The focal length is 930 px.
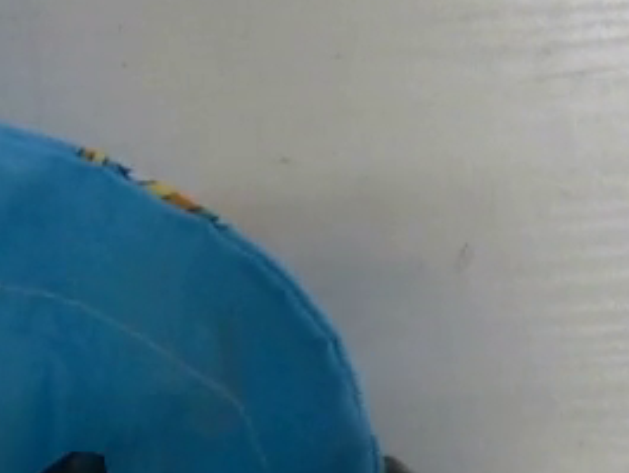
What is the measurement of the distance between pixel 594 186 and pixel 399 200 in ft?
0.100

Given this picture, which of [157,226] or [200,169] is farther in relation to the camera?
[200,169]

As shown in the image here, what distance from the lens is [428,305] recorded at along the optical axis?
0.517ft

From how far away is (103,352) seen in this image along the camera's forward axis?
138mm

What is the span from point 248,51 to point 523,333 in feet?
0.214

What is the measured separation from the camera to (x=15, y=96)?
6.59 inches

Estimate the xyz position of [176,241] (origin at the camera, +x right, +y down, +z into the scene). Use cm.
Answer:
(-2.0, 0.1, 13.6)

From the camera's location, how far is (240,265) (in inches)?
5.32

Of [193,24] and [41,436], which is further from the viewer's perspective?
[193,24]

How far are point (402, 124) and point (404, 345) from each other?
0.037 m

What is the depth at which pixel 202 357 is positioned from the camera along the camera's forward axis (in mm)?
137

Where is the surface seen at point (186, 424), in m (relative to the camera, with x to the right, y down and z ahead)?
(-0.019, 0.028, 0.138)

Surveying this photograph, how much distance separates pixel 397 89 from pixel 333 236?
2.6 cm

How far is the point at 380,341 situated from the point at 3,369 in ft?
0.206

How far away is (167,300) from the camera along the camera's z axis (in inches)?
5.40

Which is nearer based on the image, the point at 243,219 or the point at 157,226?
the point at 157,226

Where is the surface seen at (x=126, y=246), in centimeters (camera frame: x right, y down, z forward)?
(-2.8, 0.2, 13.7)

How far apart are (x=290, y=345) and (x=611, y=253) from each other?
0.055 m

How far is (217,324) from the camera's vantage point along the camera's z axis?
0.136 m

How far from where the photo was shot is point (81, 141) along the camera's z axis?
166 millimetres

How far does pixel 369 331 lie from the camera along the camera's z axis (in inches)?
6.30
